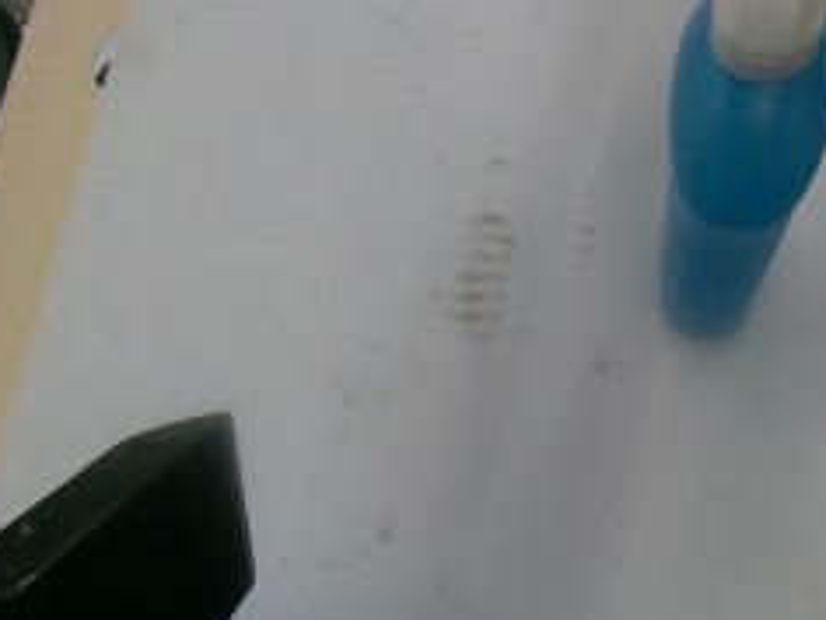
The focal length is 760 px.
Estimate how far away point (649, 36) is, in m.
0.428
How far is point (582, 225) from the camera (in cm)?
41.4
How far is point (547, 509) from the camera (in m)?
0.390
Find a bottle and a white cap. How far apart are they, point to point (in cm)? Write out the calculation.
Bottle: at (754, 92), depth ~ 22.8 cm
White cap: at (757, 36), depth ~ 21.5 cm
Difference in the image plane ~ 1.1 cm
Depth difference = 22.8 - 21.5 = 1.3 cm
Distance = sqrt(difference in the image plane**2 + depth difference**2) = sqrt(1.1**2 + 1.3**2) = 1.7 cm
